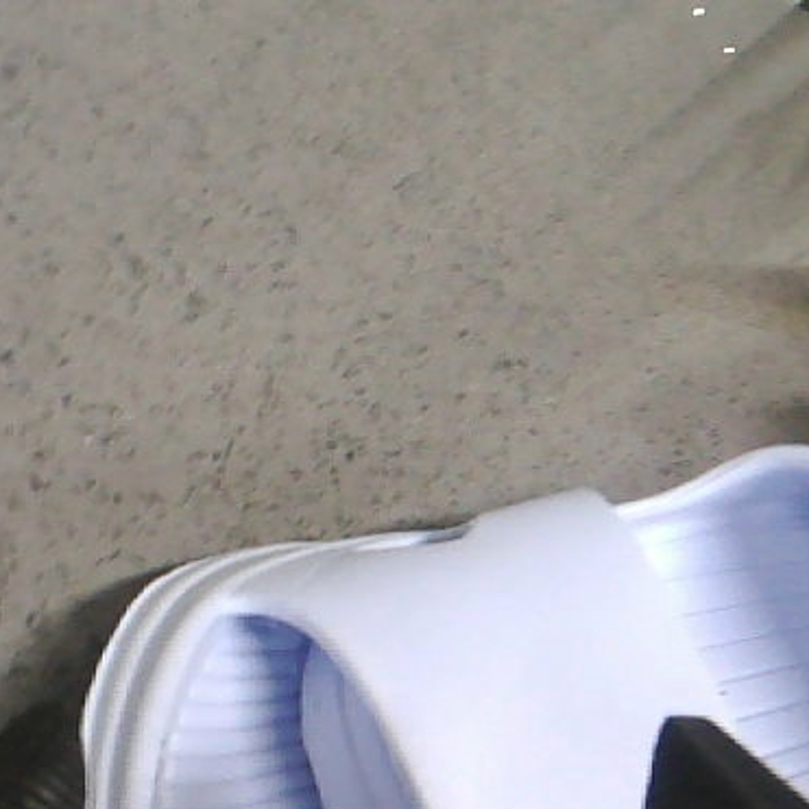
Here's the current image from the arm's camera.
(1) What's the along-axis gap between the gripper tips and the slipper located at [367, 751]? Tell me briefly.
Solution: 0.052 m or so.
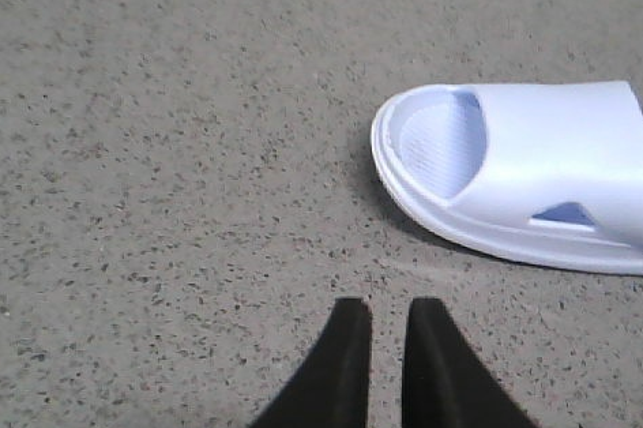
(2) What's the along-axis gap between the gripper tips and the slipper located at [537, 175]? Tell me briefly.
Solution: 0.173 m or so.
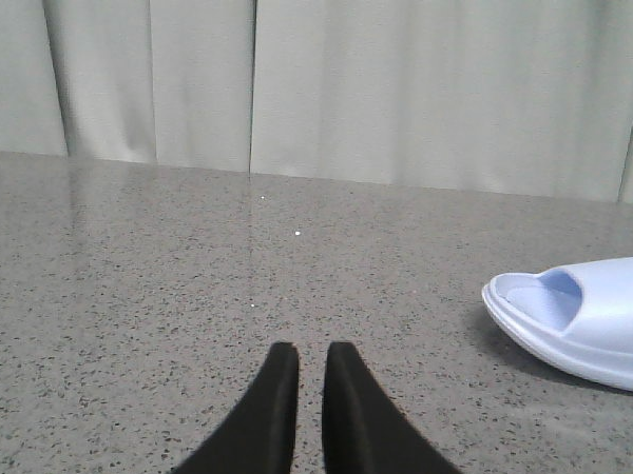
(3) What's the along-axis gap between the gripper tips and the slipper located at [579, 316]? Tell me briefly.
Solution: 0.143 m or so.
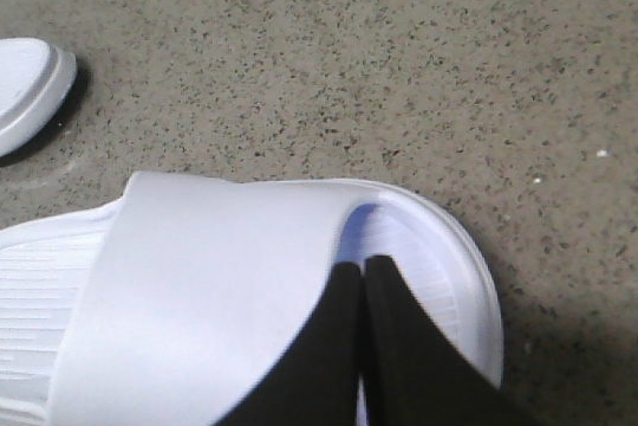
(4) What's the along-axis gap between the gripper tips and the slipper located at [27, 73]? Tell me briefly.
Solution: 0.216 m or so.
